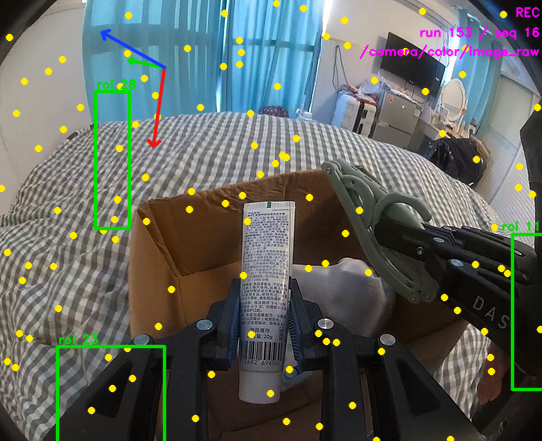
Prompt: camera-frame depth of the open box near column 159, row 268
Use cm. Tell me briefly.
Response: Its depth is about 15.3 centimetres.

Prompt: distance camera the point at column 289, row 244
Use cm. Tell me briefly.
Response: The depth is 10.9 centimetres.

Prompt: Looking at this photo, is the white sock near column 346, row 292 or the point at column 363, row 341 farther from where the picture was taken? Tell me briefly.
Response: Looks like the white sock near column 346, row 292.

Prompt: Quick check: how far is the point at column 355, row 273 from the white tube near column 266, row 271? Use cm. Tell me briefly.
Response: Roughly 10.0 centimetres in a straight line.

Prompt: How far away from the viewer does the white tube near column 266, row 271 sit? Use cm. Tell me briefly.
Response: About 9.9 centimetres from the camera.

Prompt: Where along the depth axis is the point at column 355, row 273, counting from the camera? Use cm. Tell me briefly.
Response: Maybe 16.1 centimetres.

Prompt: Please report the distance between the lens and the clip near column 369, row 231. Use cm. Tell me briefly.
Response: That's 12.7 centimetres.

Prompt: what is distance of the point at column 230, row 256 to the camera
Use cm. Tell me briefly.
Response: Close to 21.7 centimetres.

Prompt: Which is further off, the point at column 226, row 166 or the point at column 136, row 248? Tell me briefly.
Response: The point at column 226, row 166 is farther.

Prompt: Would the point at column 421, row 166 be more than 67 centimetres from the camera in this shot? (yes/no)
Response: no

